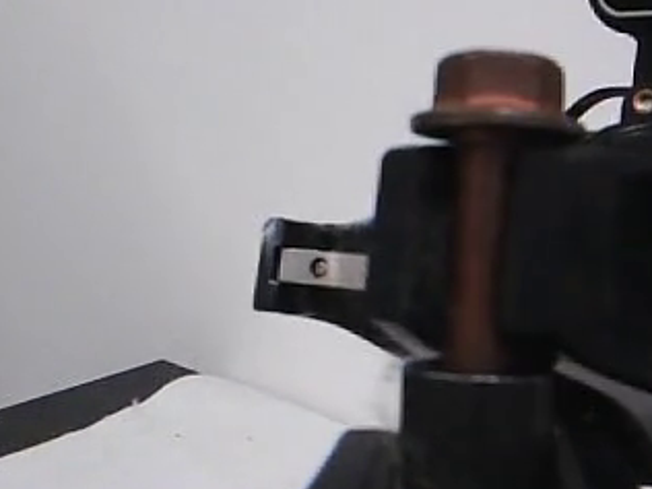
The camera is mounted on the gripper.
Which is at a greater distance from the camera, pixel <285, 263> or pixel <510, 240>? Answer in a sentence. As for pixel <285, 263> and pixel <510, 240>, the farther away is pixel <285, 263>.
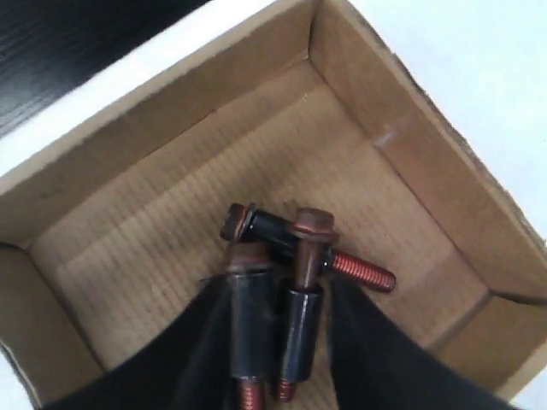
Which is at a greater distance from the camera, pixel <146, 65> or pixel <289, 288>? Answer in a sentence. As for pixel <146, 65> and pixel <289, 288>, the farther away is pixel <146, 65>.
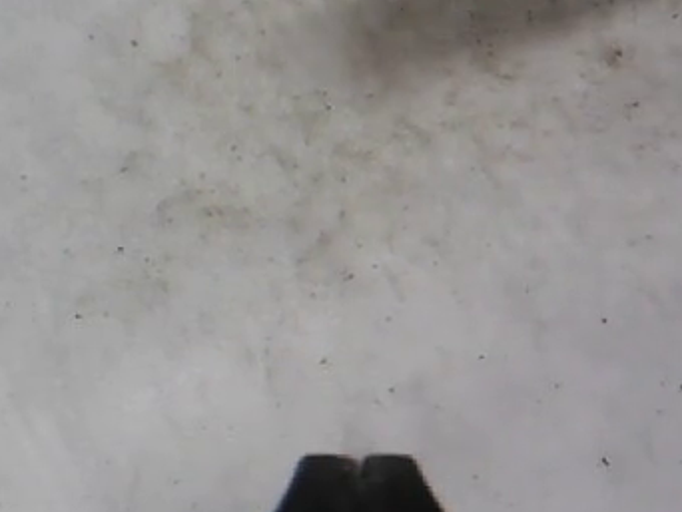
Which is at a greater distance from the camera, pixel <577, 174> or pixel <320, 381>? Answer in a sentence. As for pixel <577, 174> and pixel <320, 381>, the farther away is pixel <577, 174>.
